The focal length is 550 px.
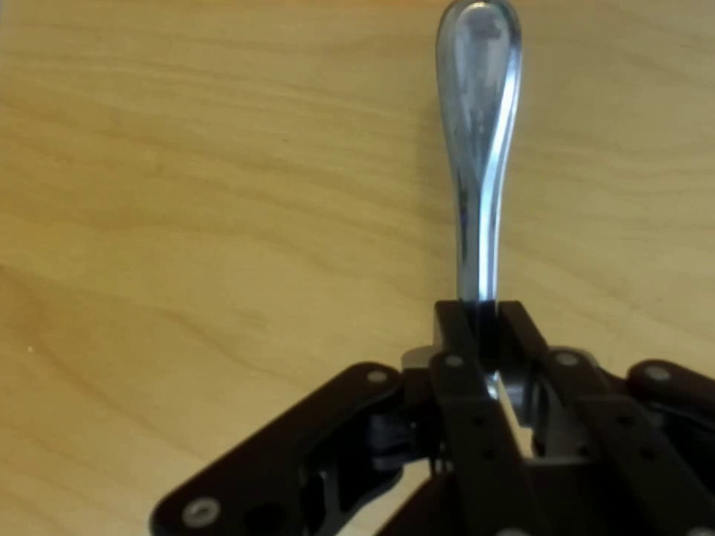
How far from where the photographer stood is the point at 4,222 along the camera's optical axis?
0.220 meters

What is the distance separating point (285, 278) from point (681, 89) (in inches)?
6.28

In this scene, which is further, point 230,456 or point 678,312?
point 678,312

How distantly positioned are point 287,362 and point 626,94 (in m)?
0.162

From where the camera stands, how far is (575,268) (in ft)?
0.669

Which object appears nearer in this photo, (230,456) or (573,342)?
(230,456)

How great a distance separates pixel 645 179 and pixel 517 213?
0.047m

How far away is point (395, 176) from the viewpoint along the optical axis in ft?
0.666

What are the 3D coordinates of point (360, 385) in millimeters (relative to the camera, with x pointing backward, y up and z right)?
(-116, -25, 1)

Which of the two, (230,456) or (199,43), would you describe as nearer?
(230,456)

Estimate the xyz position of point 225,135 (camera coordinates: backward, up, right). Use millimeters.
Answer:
(-206, 49, -49)

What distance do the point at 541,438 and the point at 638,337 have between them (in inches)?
4.10

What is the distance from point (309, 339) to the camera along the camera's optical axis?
21.9 centimetres

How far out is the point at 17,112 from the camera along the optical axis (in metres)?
0.211

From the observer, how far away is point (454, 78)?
0.523 feet

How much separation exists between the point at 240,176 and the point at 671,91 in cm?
15.9

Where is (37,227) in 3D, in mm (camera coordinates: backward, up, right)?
(-220, 16, -124)

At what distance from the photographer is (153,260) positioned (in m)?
0.218

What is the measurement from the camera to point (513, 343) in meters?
0.147

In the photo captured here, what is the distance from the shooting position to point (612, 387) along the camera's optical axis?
11.6 cm

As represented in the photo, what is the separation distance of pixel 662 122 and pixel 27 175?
23.7 centimetres
